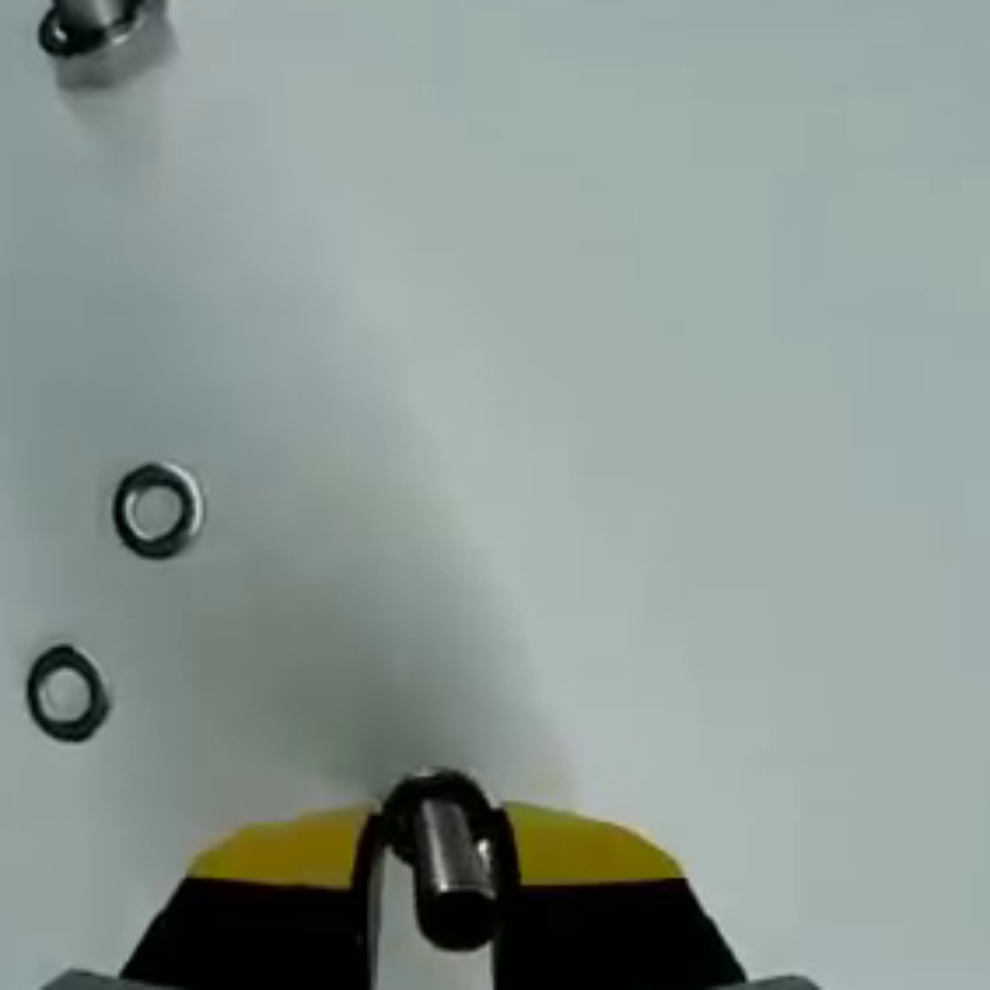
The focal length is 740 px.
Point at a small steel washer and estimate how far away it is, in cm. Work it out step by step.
Position in the image: (162, 477)
Endpoints: (157, 463), (157, 557)
Apparent size = 557 - 463 = 94 px
Real size ~ 1.9 cm
Depth = focal length * real size / apparent size = 740 * 1.9 / 94 = 15.0 cm
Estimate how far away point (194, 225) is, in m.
0.156
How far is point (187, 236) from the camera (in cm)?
15.6
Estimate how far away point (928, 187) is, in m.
0.162
